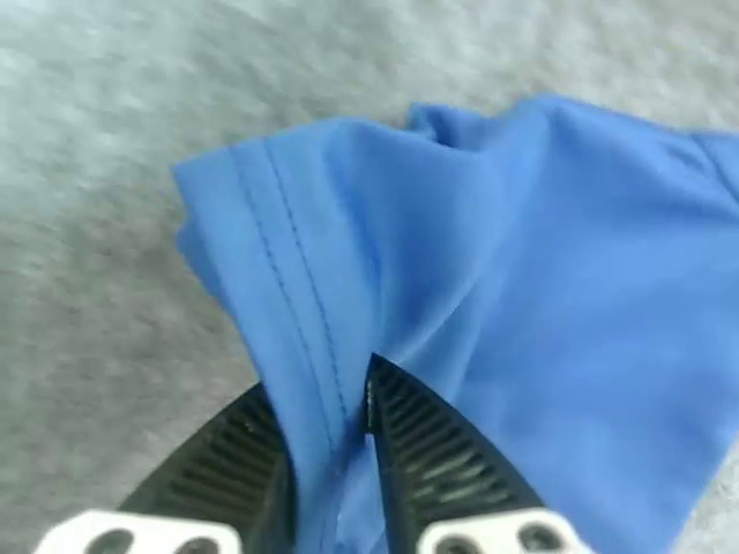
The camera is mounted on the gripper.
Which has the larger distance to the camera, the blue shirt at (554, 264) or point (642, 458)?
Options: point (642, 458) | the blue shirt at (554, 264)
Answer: point (642, 458)
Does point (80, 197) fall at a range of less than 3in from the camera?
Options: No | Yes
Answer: No
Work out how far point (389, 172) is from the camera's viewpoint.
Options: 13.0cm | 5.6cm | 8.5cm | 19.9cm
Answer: 13.0cm
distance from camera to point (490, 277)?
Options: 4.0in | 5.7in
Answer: 5.7in
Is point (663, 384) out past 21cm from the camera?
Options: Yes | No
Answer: No
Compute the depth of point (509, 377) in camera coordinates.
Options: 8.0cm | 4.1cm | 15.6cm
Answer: 15.6cm
